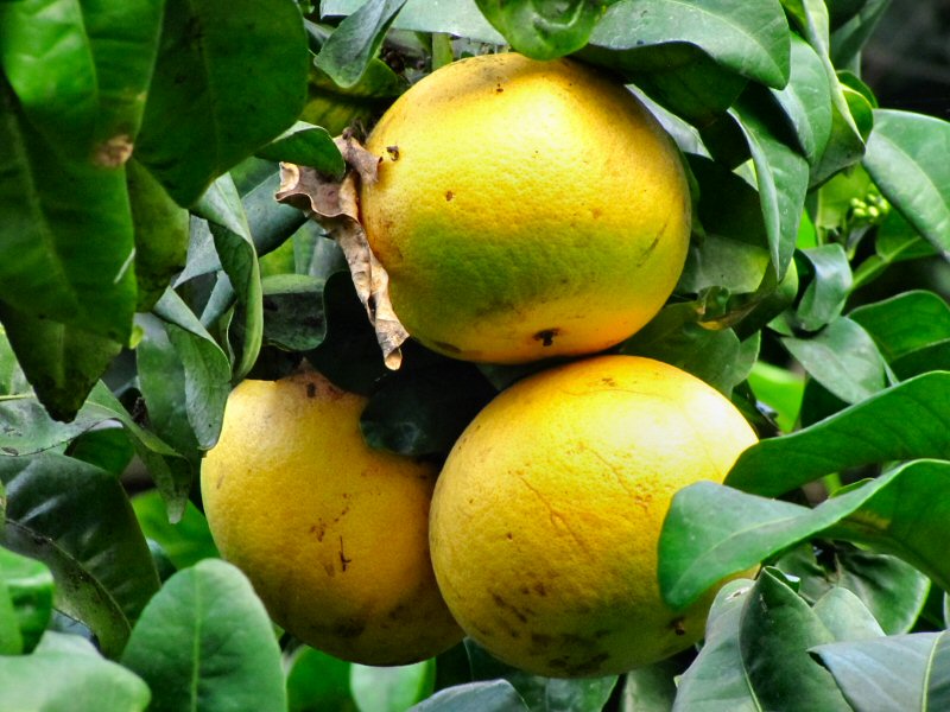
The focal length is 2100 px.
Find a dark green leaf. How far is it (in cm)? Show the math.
Location: (235, 262)
Edge pixels: (221, 177), (249, 369)
Size in the image = √((249 - 221)² + (369 - 177)²) = 194 px
Real size ≈ 6.3 cm
Distance = focal length · real size / size in the image = 2100 · 6.3 / 194 = 68.2 cm
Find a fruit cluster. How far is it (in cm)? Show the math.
Location: (544, 453)
Edge pixels: (420, 658), (582, 69)
Size in the image = √((582 - 420)² + (658 - 69)²) = 611 px
Real size ≈ 20.3 cm
Distance = focal length · real size / size in the image = 2100 · 20.3 / 611 = 69.8 cm
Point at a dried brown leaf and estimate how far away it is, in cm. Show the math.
Location: (348, 236)
Edge pixels: (336, 139), (400, 362)
Size in the image = √((400 - 336)² + (362 - 139)²) = 232 px
Real size ≈ 7.8 cm
Distance = focal length · real size / size in the image = 2100 · 7.8 / 232 = 70.6 cm
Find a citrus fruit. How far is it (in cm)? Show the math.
Location: (524, 210)
Edge pixels: (367, 146), (683, 258)
Size in the image = √((683 - 367)² + (258 - 146)²) = 335 px
Real size ≈ 11.0 cm
Distance = focal length · real size / size in the image = 2100 · 11.0 / 335 = 69.0 cm
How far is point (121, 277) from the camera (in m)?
0.56
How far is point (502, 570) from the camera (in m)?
0.69
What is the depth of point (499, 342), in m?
0.72
